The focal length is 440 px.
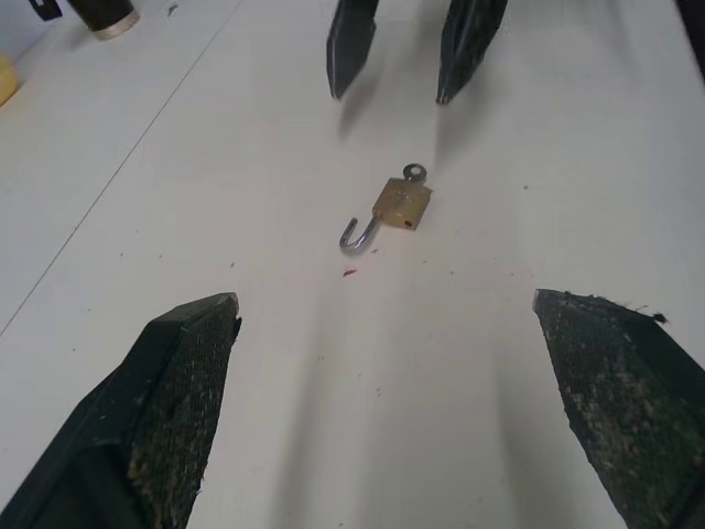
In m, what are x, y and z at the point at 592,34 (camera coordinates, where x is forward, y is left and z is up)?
(0.257, -0.142, 0.141)

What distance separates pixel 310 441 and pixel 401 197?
4.79 inches

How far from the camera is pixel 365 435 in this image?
0.164m

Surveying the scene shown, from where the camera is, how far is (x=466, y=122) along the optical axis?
0.801 ft

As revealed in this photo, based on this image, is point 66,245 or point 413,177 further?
point 66,245

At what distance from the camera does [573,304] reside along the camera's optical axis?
0.088 meters

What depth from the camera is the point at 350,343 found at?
0.619 feet

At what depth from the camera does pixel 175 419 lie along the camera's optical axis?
0.225ft

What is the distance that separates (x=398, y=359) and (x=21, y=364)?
227mm

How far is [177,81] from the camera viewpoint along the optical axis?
0.421 m

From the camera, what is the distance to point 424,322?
18.3 centimetres

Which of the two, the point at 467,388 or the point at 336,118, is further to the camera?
the point at 336,118

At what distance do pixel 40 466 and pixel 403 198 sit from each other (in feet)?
0.613

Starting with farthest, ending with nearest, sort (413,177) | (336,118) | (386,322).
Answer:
(336,118) > (413,177) > (386,322)

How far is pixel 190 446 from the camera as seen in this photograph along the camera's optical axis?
7.4cm

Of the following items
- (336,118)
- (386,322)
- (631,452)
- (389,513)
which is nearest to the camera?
(631,452)

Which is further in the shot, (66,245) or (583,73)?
(66,245)

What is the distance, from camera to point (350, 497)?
0.504 feet

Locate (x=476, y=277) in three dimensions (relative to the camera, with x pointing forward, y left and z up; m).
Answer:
(0.187, -0.053, -0.002)

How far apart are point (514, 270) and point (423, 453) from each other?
8.2 centimetres

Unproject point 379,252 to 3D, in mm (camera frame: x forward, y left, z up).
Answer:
(211, -13, 9)

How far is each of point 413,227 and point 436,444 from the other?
0.100m

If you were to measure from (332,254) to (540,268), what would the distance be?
9.7 centimetres
